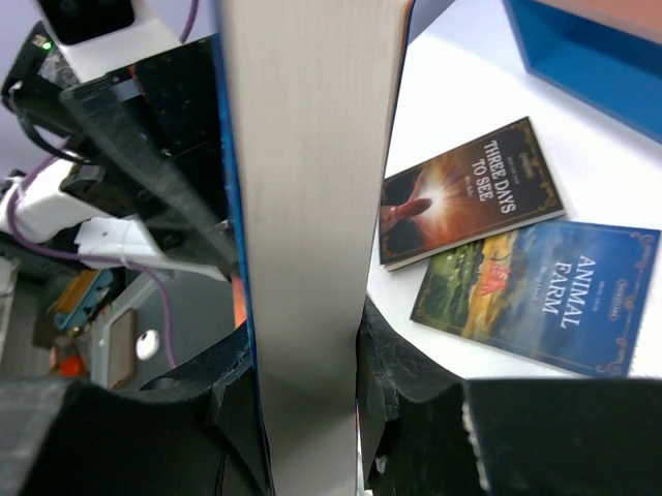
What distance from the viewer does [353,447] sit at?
4.76 inches

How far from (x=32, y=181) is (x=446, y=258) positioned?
472 mm

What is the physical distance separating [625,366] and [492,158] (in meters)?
0.260

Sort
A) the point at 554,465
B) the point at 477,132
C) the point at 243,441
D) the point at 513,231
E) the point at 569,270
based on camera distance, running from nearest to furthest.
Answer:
the point at 554,465 → the point at 243,441 → the point at 569,270 → the point at 513,231 → the point at 477,132

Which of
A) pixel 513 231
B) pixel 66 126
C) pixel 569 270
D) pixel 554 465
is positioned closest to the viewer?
pixel 554 465

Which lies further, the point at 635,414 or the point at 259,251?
the point at 259,251

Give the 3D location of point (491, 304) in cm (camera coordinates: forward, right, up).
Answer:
(42.0, 16.4, -5.5)

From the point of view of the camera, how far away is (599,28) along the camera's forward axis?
1.522 ft

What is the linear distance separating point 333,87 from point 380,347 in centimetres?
5.6

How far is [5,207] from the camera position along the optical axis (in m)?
0.448

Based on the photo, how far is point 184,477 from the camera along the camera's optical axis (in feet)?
0.177

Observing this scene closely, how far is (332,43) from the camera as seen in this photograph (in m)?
0.066

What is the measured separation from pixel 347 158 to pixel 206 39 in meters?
0.199

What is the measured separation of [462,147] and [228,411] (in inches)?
20.40

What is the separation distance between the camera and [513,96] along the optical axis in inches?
20.23

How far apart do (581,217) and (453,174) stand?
0.510 ft

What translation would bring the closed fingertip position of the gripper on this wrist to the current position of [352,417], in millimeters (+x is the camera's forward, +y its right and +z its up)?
(-35, 11, -28)

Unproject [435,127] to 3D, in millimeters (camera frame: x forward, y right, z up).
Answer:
(571, 145, 173)

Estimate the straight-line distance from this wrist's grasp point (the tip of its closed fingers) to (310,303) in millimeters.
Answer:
58

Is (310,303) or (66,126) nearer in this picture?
(310,303)

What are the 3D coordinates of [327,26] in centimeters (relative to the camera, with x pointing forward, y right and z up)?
(6.5, -0.1, 3.6)

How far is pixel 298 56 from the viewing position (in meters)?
0.066

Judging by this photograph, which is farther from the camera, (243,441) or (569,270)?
(569,270)

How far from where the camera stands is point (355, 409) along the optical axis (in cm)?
11.3

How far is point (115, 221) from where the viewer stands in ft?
1.687

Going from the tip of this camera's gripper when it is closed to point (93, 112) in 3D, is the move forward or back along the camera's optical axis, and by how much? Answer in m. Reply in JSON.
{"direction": "forward", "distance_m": 0.047}

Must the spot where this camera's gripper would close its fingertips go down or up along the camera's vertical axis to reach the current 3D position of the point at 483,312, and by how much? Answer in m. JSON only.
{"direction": "down", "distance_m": 0.045}
